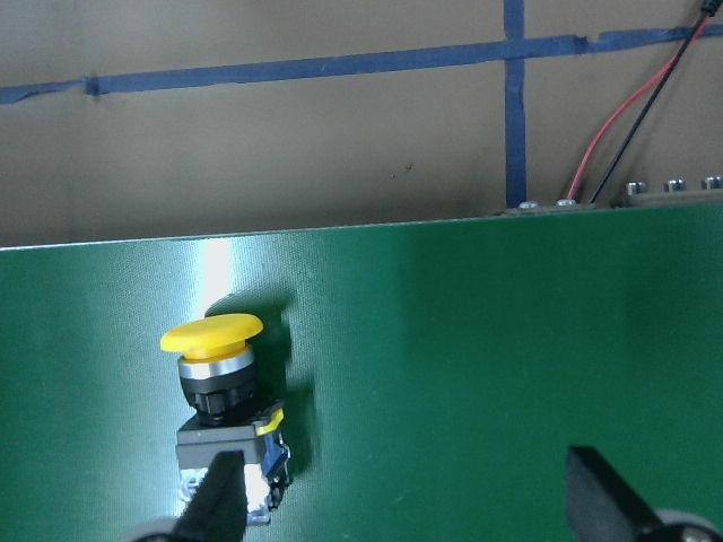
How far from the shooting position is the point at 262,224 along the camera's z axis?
29.4 centimetres

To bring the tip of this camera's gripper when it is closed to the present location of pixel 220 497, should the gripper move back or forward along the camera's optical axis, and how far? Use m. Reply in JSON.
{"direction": "back", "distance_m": 0.038}

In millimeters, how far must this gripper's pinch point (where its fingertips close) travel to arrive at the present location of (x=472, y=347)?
66

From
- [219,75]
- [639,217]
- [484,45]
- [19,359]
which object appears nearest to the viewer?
[639,217]

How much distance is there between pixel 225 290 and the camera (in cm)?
22.5

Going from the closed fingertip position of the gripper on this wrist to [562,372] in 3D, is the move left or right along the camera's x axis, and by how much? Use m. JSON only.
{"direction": "right", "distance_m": 0.066}

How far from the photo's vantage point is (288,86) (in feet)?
0.94

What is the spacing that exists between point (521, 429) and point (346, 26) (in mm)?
219

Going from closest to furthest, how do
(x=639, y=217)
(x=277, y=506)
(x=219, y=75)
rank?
1. (x=639, y=217)
2. (x=277, y=506)
3. (x=219, y=75)

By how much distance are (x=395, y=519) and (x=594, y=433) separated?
8.8cm

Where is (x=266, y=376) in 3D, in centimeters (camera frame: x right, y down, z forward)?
(-4.2, 4.5, 22.4)

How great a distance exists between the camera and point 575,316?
0.672 ft

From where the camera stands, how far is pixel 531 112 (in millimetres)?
271

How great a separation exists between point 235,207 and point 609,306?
0.648 ft

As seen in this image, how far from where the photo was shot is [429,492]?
21.6 cm

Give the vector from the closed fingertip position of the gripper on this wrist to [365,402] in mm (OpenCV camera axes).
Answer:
(-11, -3, 59)

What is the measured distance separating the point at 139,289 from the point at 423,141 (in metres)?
0.16

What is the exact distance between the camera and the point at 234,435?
201 mm

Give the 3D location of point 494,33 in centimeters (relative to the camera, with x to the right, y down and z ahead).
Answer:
(6.7, -12.3, 27.1)

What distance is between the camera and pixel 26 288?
0.24m

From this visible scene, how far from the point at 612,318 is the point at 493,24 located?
0.537 ft

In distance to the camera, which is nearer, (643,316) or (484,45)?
(643,316)

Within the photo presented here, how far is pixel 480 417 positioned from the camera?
0.21m

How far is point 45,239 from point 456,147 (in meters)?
0.25

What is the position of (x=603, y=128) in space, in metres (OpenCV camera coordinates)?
(0.121, -0.072, 0.264)

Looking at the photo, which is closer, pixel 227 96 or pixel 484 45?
pixel 484 45

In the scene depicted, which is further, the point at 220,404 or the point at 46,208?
the point at 46,208
